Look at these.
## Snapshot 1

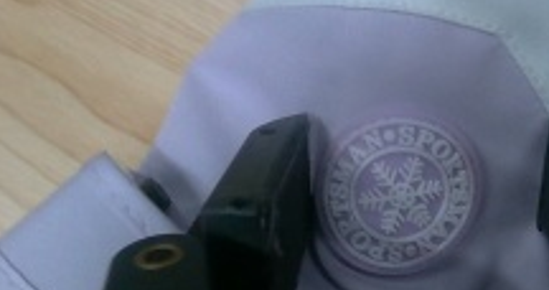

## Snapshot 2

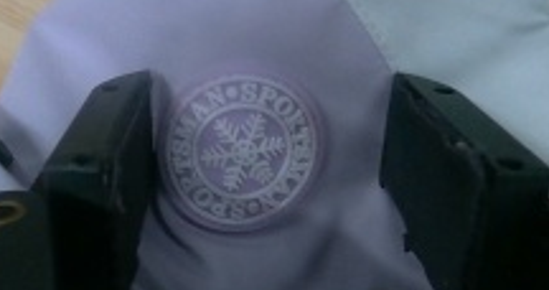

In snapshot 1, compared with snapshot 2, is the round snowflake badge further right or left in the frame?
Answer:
right
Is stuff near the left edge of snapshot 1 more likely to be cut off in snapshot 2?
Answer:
yes
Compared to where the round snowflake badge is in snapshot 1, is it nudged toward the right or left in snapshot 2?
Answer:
left
